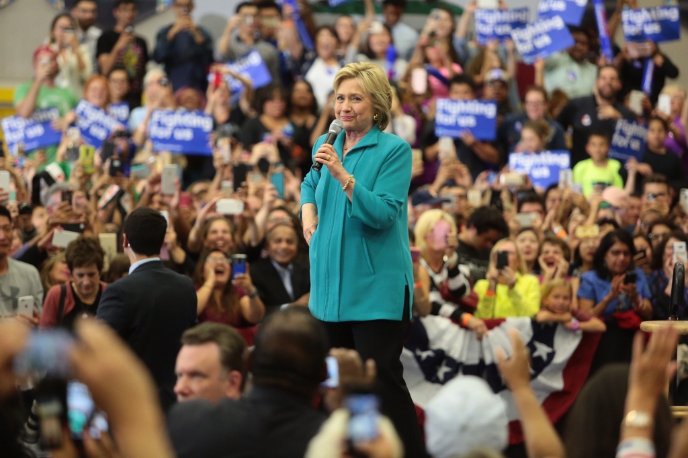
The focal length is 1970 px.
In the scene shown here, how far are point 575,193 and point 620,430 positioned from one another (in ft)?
39.5

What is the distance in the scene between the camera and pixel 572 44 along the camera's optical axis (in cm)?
2195

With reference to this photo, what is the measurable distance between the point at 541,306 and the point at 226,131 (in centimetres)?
595

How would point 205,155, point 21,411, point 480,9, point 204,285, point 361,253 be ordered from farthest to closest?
point 480,9 → point 205,155 → point 204,285 → point 361,253 → point 21,411

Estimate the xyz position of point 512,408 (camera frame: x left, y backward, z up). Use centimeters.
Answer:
(-110, -1287, -118)

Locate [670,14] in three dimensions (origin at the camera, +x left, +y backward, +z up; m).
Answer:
(-3.66, -22.03, 2.41)

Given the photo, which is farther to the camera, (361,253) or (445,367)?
(445,367)

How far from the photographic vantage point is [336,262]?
8055mm

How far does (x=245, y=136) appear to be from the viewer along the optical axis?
19.2m

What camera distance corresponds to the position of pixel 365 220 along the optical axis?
779 cm

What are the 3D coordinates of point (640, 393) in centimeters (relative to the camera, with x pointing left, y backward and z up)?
(-72, -476, -40)

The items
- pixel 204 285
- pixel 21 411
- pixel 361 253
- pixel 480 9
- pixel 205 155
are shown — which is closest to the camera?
pixel 21 411

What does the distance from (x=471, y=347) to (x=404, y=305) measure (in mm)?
4566

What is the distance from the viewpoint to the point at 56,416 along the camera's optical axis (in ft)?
12.9

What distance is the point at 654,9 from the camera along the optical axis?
873 inches

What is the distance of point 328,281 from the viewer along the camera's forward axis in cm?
810

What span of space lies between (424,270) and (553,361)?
1.11 m

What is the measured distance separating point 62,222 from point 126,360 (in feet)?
33.7

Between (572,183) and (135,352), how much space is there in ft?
32.0

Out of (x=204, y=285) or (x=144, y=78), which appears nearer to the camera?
(x=204, y=285)

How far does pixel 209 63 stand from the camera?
22219 millimetres

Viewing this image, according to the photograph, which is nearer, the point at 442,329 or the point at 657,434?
the point at 657,434

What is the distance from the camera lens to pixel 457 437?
15.5 feet
